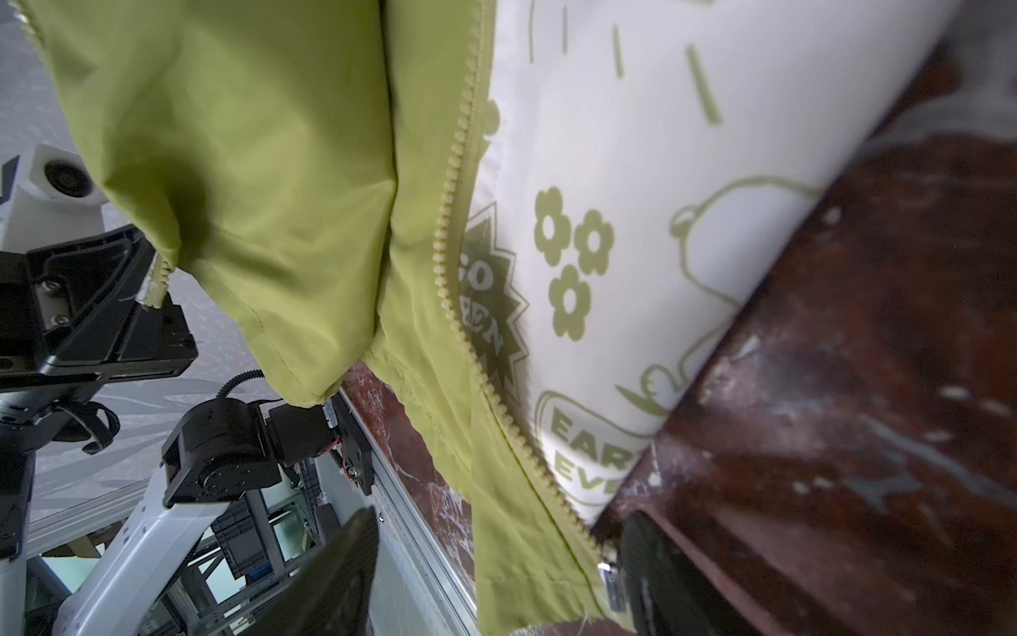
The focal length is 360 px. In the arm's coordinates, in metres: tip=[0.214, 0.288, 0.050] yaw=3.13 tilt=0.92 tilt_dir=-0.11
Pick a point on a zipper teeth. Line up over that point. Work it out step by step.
Zipper teeth: at (467, 107)
Spot straight below the gripper: (564, 472)
Offset right in the image: about -0.044 m
Offset up in the image: about 0.097 m
Image right, in the arm's axes = (cos(yaw), sin(yaw)) = (cos(3.13), sin(3.13)) = (-1.000, 0.012)
Image up, in the arm's axes = (-sin(yaw), cos(yaw)) = (-0.012, -1.000)
Move = offset right * image right + offset up * image up = -0.044 * (-1.000, 0.012) + 0.097 * (-0.012, -1.000) = (0.043, -0.098) m
New position = tip + move = (0.214, 0.288) + (0.043, -0.098) = (0.257, 0.190) m
Length of the move = sqrt(0.043^2 + (-0.098)^2) = 0.107 m
Already lined up (within 0.02 m)? 0.107 >= 0.02, so no
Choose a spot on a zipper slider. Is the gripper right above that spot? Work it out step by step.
Zipper slider: at (609, 571)
Spot straight below the gripper: (564, 472)
Offset right in the image: about 0.018 m
Offset up in the image: about -0.023 m
Image right, in the arm's axes = (cos(yaw), sin(yaw)) = (cos(3.13), sin(3.13)) = (-1.000, 0.012)
Image up, in the arm's axes = (-sin(yaw), cos(yaw)) = (-0.012, -1.000)
Move = offset right * image right + offset up * image up = 0.018 * (-1.000, 0.012) + (-0.023) * (-0.012, -1.000) = (-0.018, 0.023) m
New position = tip + move = (0.214, 0.288) + (-0.018, 0.023) = (0.196, 0.311) m
Length of the move = sqrt((-0.018)^2 + 0.023^2) = 0.029 m
Lined up (within 0.02 m)? 0.029 >= 0.02, so no
